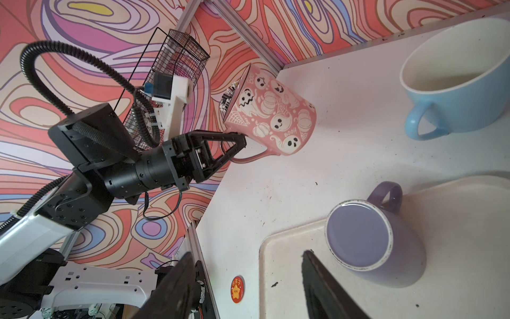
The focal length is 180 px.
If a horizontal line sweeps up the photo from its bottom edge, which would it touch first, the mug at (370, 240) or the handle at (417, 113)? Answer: the mug
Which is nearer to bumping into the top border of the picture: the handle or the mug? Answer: the handle
